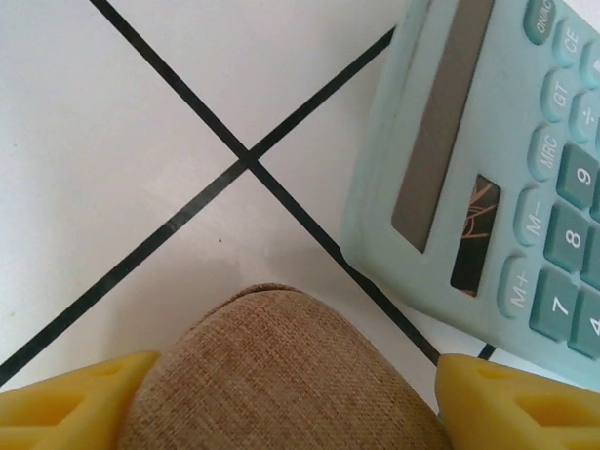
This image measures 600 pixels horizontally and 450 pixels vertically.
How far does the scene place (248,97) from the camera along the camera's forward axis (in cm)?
12.0

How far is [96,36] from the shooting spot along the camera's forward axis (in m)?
0.110

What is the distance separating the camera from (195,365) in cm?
7.3

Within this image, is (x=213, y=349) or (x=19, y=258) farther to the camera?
(x=19, y=258)

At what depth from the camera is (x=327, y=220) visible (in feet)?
0.394

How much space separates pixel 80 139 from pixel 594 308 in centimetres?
16.0

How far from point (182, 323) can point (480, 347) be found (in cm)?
9.6

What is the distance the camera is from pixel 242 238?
0.112 m

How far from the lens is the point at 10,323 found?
0.093m

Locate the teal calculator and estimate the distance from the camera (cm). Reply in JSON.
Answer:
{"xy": [492, 189], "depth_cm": 10.6}

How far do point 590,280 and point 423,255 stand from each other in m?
0.067

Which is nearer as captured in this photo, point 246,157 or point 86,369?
point 86,369

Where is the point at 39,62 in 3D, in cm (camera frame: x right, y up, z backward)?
(-7.2, 4.5, -10.5)

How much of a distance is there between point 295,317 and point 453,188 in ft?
0.170

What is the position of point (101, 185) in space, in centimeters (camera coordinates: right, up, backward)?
(-5.4, 1.1, -10.4)

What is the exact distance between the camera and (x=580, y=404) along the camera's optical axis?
0.224 ft

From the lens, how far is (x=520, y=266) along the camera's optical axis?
4.26 inches
